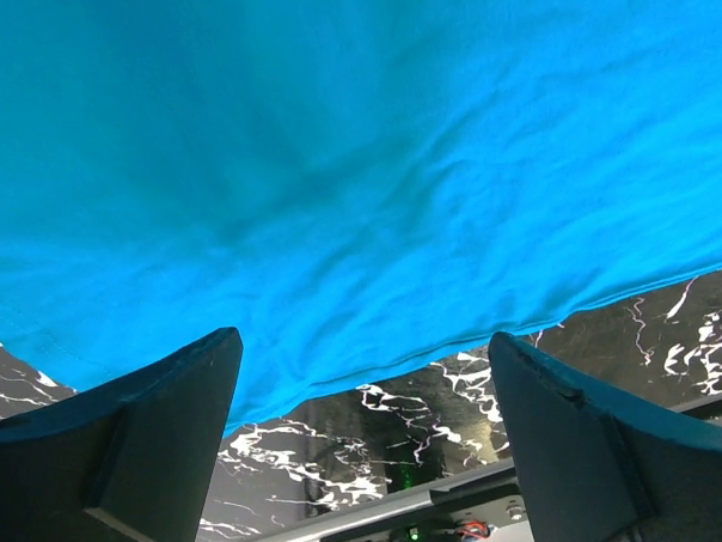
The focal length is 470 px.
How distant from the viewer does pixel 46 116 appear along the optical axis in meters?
0.13

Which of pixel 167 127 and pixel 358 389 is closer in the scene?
pixel 167 127

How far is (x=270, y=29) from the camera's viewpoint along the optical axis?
0.12 metres

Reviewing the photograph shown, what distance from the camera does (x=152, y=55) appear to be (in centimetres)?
12.2

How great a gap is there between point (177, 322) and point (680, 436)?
0.18m

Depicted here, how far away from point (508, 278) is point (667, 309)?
0.315 ft

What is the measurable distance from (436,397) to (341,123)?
0.18m

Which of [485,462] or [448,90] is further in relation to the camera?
[485,462]

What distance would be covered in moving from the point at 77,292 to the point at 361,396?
0.483ft

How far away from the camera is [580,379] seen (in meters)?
0.10

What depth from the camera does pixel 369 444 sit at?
302 mm

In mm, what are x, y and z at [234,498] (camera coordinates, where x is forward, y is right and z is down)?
(346, -95, 171)

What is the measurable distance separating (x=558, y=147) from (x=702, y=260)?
3.92 inches

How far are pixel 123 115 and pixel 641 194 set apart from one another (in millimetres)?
175

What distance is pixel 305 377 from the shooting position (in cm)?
22.9

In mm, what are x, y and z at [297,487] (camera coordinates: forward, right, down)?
(343, -47, 161)

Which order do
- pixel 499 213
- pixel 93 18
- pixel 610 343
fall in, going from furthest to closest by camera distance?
pixel 610 343
pixel 499 213
pixel 93 18

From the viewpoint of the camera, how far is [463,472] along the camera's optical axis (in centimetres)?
35.3

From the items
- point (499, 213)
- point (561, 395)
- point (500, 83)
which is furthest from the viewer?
point (499, 213)

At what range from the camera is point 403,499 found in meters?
0.38

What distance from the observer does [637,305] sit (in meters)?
0.22

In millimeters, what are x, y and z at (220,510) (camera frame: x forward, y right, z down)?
(362, -110, 188)

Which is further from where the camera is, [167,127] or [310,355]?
[310,355]
